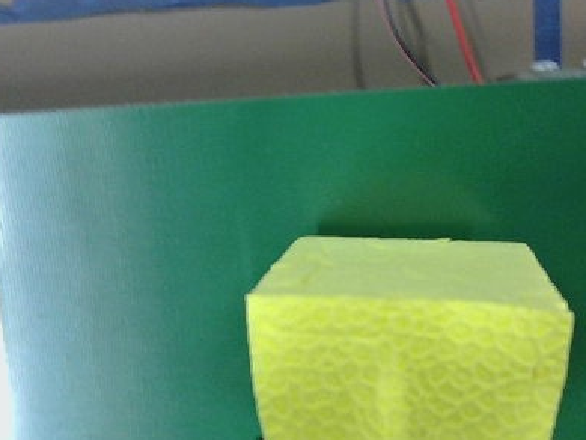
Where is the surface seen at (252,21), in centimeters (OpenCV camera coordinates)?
(-1.5, -7.2, 25.6)

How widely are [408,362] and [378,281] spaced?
0.059 feet

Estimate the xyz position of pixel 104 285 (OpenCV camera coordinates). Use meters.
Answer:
(-0.053, 0.019, 0.204)

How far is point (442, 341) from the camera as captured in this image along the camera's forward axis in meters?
0.13

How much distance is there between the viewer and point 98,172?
199 mm

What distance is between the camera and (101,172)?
0.652ft

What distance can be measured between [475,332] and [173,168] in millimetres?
102

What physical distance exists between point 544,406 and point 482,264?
1.38 inches

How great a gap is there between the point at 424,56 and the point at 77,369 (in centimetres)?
15.7

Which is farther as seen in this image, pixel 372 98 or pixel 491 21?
pixel 491 21

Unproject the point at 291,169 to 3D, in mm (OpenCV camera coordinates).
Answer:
(0, -14, 194)

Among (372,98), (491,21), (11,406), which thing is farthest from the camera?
(491,21)

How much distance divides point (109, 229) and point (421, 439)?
10.9 centimetres

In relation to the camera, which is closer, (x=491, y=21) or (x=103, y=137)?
(x=103, y=137)

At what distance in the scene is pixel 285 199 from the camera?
0.642 feet

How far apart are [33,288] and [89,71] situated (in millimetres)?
94

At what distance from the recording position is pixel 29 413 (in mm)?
212

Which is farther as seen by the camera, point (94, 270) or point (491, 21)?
point (491, 21)

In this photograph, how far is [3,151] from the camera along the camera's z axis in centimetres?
20.0

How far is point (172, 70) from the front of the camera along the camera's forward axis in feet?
0.86

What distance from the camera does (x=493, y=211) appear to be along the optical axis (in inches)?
7.49

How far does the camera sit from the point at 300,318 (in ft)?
0.44

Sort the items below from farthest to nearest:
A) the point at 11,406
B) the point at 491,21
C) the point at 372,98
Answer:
the point at 491,21, the point at 11,406, the point at 372,98
